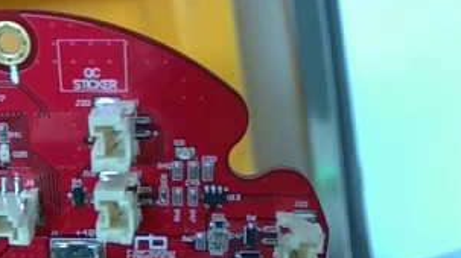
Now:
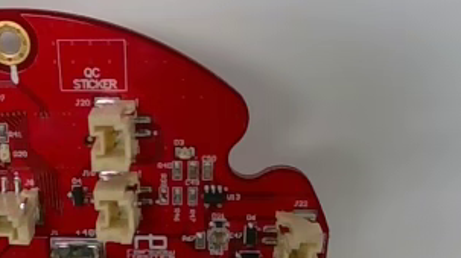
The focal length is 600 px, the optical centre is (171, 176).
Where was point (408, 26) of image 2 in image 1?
out of view
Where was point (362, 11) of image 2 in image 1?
out of view
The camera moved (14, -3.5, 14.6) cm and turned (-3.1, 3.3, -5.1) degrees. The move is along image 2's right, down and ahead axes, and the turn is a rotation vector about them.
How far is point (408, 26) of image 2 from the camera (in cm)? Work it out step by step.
In image 1: out of view, so can't triangulate
Depth: about 11.1 cm
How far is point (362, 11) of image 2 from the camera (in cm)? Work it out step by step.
In image 1: out of view, so can't triangulate
Depth: about 10.8 cm
